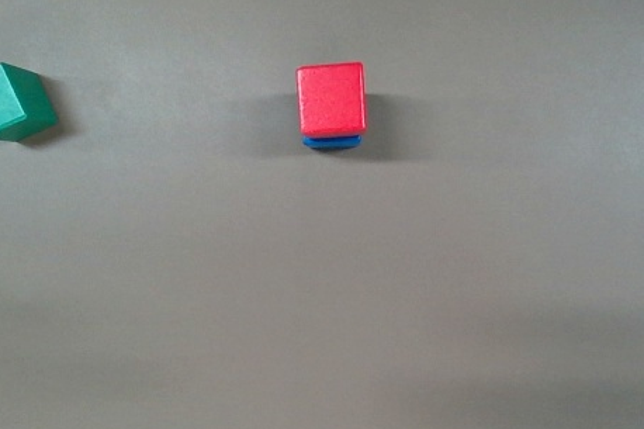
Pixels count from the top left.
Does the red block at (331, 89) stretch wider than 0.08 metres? No
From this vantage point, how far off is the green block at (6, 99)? 0.457 metres
